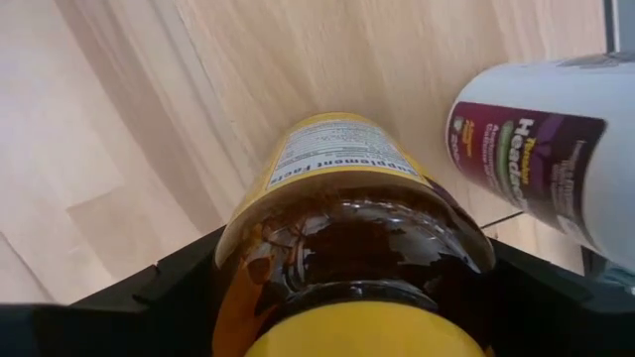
[request] What is the depth value of the amber bottle located at 347,258, in cm?
[reply] ~6.3 centimetres
[request] So how much further back is pixel 208,216 than pixel 301,292, then, in cm?
[reply] ~16.2 centimetres
[request] quick q: pixel 188,257 farther from cam than pixel 165,192? Yes or no?
[reply] no
[request] nearer the camera? pixel 169,177 or pixel 596,150
[reply] pixel 596,150
[request] Estimate how far from the lens pixel 615,84 is. Report lengths in cm.
[reply] ~8.6 centimetres
[request] How far is pixel 188,257 to pixel 596,150, in cm?
[reply] ~10.9 centimetres
